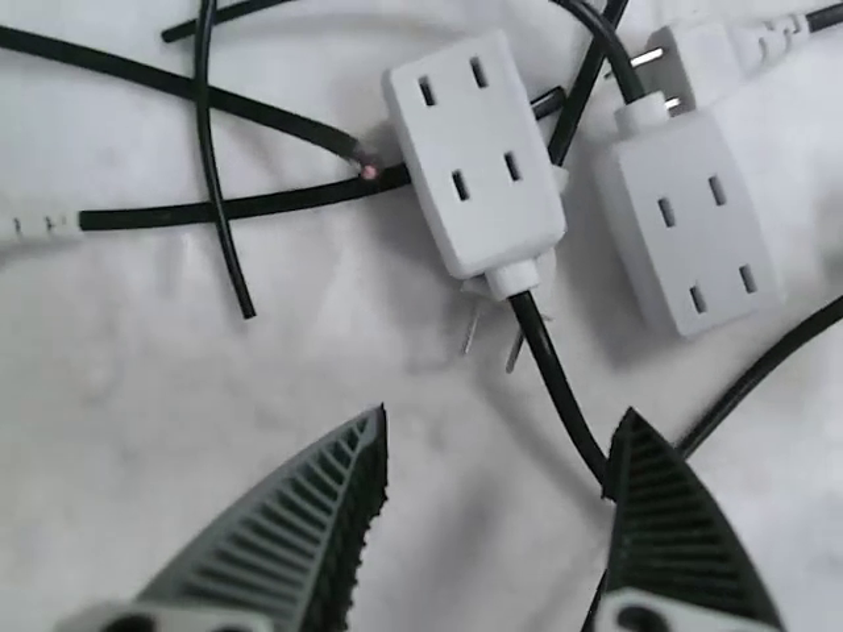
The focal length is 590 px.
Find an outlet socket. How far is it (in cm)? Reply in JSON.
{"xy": [474, 158], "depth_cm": 13.1}
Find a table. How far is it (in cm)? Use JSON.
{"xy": [173, 396], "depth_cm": 15.7}
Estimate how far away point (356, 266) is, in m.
0.157
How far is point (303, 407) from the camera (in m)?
0.158
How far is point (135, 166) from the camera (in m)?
0.154
